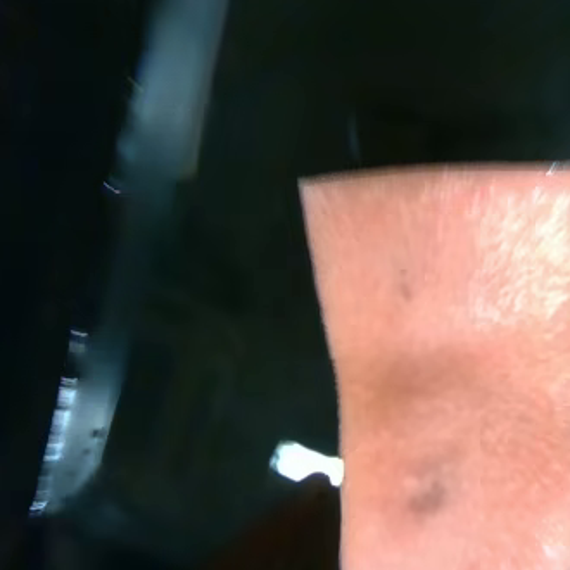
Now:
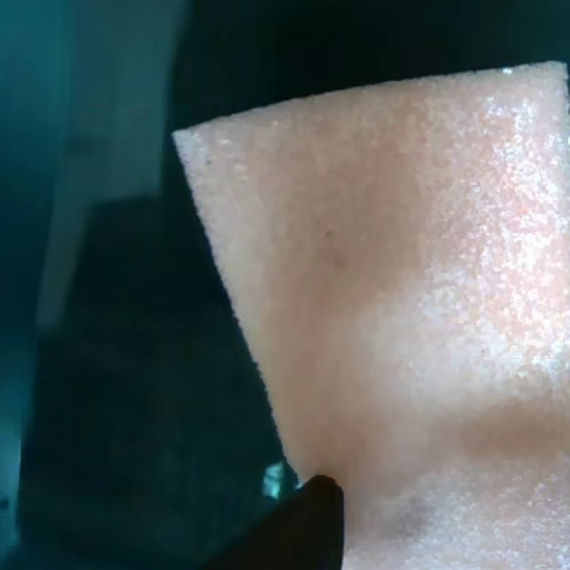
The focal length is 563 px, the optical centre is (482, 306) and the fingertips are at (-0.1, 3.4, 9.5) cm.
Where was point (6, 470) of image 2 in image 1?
[105, 404]
